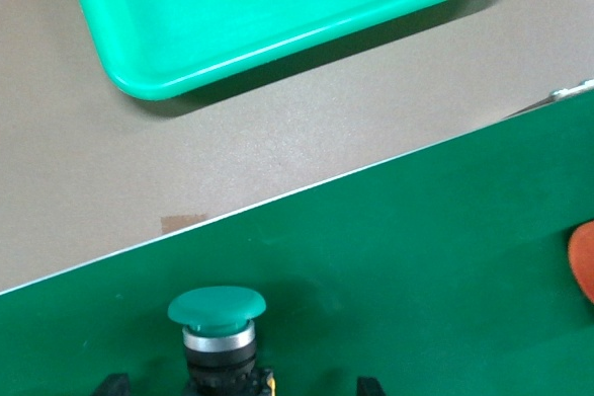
Which way along the left-right axis of the frame is the hand from the green tray at 161,48?
a: right
b: left
a
Horizontally, does moving the gripper right lead away from the green-capped button?
a: Yes
b: No
a
Is the green tray at 161,48 farther from or closer to the camera than the green-capped button? State which.
a: closer
b: farther
b
With respect to the picture, does the green-capped button head down or up to reach the green tray at 161,48?
a: down
b: up
b
